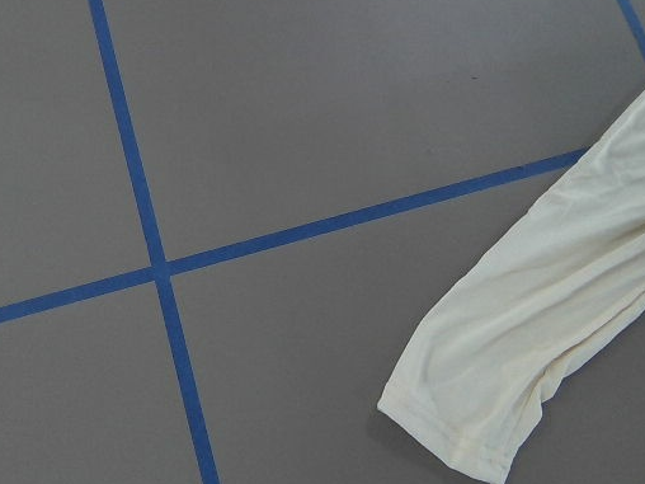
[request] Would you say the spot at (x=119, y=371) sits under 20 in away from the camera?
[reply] yes
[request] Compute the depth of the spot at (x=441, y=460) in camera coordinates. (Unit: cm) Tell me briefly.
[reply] The depth of the spot at (x=441, y=460) is 38.1 cm.
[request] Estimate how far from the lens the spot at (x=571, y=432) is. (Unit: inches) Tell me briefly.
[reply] From the lens, the spot at (x=571, y=432) is about 15.4 in away.
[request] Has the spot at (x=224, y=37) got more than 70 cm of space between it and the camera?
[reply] no
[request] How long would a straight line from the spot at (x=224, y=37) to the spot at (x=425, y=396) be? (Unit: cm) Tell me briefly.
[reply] The spot at (x=224, y=37) and the spot at (x=425, y=396) are 29.1 cm apart.
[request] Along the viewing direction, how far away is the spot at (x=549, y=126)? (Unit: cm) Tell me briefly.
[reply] The distance from the camera to the spot at (x=549, y=126) is 44.1 cm.
